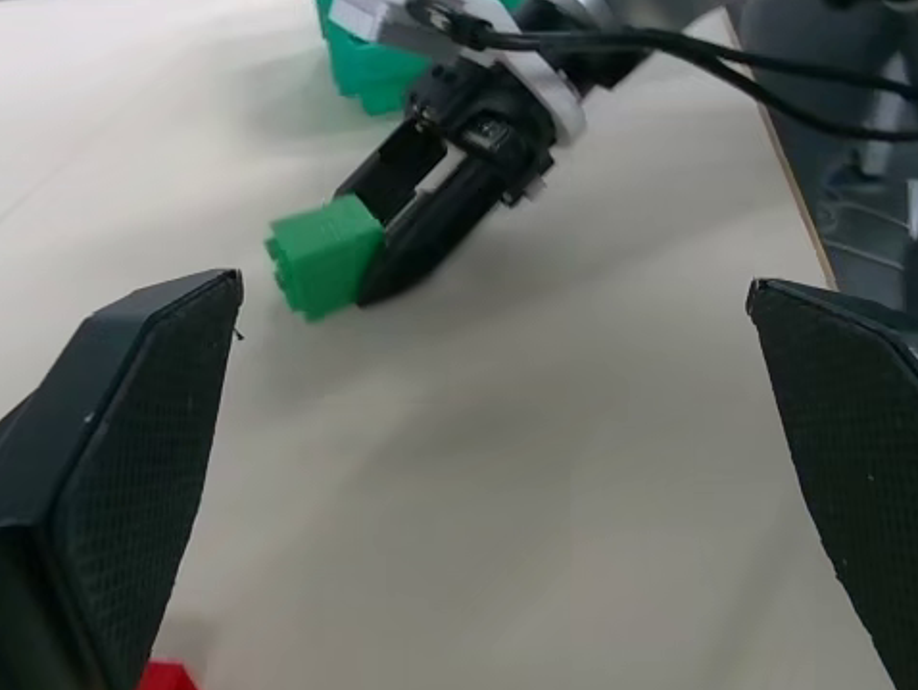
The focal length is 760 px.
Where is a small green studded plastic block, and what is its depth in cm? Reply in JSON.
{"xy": [321, 248], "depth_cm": 28.7}
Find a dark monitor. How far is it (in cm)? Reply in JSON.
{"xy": [60, 625], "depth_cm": 6.0}
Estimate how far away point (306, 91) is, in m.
0.519
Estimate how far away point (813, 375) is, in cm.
8.6
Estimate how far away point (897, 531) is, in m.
0.070
